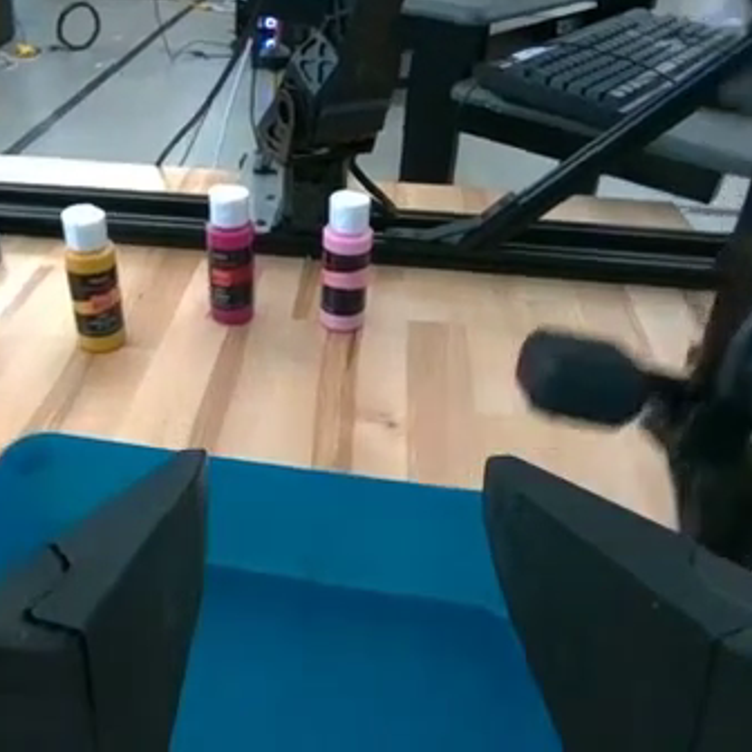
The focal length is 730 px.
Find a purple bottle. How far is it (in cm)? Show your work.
Position in the image: (348, 229)
Endpoints: (344, 330), (349, 191)
Size in pixels = √((349 − 344)² + (330 − 191)²) = 139 px
Actual size ≈ 10.0 cm
Depth = focal length × actual size / size in pixels = 730 × 10.0 / 139 = 52.5 cm
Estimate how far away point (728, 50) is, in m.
0.494
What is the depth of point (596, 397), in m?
0.289
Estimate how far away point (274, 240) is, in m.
0.618
